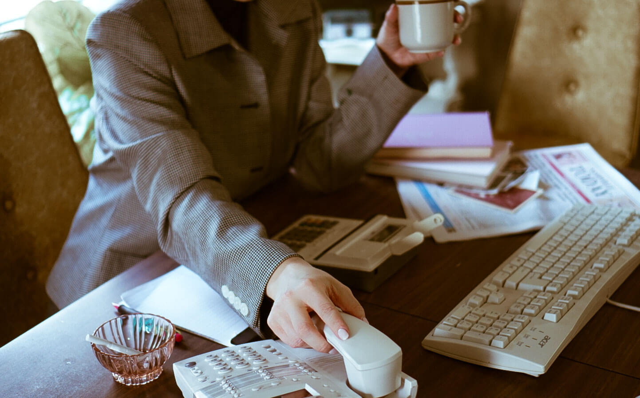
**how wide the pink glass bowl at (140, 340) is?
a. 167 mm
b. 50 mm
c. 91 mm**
c

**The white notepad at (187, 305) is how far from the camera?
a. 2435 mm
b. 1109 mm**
b

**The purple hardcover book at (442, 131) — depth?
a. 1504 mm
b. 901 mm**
a

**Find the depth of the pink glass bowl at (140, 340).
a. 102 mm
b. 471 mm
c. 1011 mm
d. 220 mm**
c

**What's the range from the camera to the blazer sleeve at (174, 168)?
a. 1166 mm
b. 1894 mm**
a

